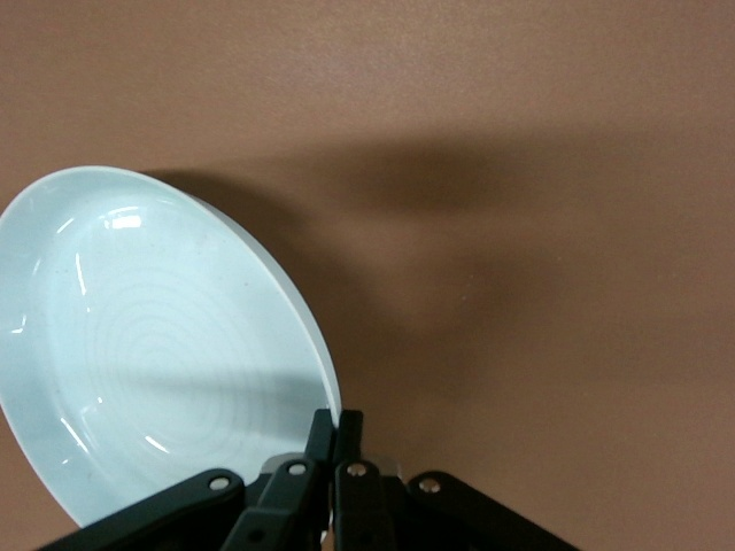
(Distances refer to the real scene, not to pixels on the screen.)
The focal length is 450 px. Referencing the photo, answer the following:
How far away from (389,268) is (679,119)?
0.404 ft

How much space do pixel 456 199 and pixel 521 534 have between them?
123mm

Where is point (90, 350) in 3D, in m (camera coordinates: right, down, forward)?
(-0.127, 0.033, 0.199)

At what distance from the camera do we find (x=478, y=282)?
19.2 centimetres

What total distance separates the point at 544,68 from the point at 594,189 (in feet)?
0.166

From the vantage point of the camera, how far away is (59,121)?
18.4 cm

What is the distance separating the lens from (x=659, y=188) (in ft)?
0.565

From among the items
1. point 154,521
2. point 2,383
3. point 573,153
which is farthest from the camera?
point 2,383

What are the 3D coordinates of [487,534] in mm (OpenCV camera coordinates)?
(25, 55, 93)

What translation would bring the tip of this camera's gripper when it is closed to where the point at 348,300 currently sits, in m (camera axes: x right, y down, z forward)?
(0.001, -0.049, 0.037)

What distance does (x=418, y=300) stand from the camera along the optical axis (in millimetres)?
198

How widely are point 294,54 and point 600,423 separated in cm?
21.3

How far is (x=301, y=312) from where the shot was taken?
0.480 feet

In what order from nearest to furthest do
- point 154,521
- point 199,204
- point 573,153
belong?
point 154,521, point 199,204, point 573,153

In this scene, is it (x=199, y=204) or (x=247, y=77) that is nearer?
(x=199, y=204)

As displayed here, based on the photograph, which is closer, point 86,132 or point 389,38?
point 389,38

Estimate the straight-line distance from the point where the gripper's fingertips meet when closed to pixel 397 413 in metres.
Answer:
0.062

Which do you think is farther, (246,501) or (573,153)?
(573,153)

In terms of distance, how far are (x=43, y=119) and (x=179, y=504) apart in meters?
0.171

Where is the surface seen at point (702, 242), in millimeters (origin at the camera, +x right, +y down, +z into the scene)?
(134, -14, 178)

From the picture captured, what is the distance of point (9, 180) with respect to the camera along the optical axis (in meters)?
0.195

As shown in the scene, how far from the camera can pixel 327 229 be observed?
190 millimetres

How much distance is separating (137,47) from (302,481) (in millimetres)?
169

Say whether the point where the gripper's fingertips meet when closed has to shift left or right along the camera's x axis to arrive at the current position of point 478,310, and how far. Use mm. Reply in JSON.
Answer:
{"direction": "right", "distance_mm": 58}

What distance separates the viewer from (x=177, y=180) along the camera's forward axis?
18.8 cm

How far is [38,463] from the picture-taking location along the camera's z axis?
0.200 metres

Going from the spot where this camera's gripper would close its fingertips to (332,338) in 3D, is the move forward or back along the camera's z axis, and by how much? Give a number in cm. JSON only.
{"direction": "forward", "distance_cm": 4.4}
